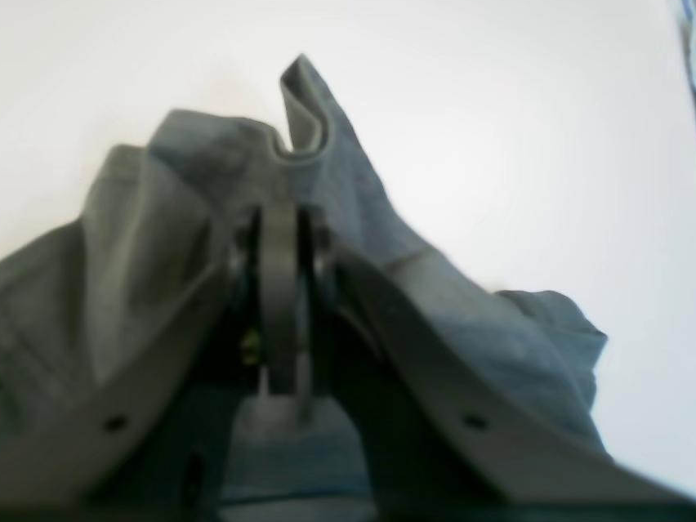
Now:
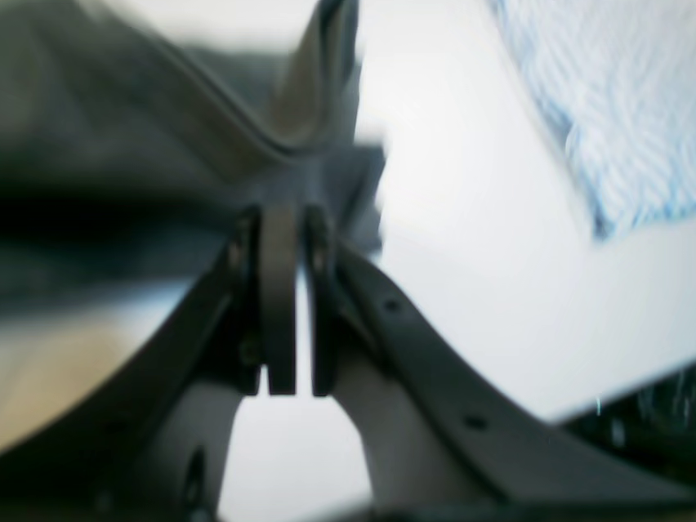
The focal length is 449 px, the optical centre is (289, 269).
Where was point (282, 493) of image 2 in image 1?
out of view
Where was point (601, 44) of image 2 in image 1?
out of view
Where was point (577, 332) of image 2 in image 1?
out of view
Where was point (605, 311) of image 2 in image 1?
out of view
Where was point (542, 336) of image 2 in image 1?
out of view
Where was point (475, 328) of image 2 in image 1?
out of view
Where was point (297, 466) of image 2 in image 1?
out of view
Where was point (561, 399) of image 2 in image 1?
out of view
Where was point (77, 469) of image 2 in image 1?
on the gripper
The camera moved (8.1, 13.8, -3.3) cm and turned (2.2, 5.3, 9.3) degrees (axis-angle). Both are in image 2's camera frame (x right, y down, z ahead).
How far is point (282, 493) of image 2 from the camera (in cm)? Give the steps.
Match in image 1: out of view, so can't triangulate
Estimated depth: about 19.5 cm
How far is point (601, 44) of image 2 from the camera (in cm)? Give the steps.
Match in image 1: out of view, so can't triangulate
Estimated depth: about 45.1 cm
